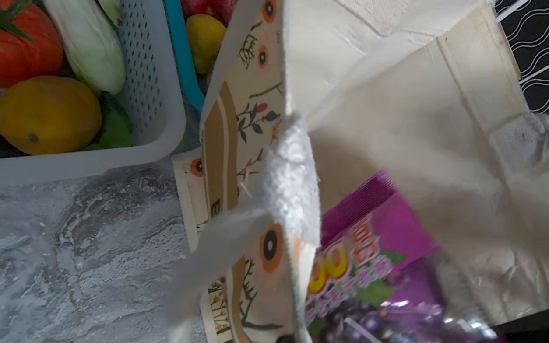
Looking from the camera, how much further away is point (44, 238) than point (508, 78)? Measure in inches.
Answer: 4.9
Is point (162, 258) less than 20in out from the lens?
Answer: yes
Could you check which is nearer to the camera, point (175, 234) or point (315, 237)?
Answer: point (315, 237)
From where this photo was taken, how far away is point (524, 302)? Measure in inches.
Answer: 7.9
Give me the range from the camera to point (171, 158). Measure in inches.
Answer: 14.1
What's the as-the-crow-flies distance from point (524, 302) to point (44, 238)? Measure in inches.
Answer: 16.2
